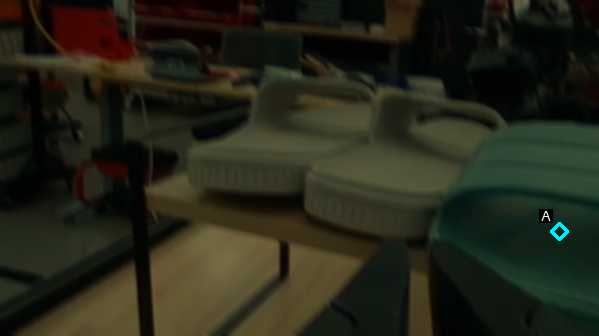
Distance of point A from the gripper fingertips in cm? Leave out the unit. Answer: 13.3
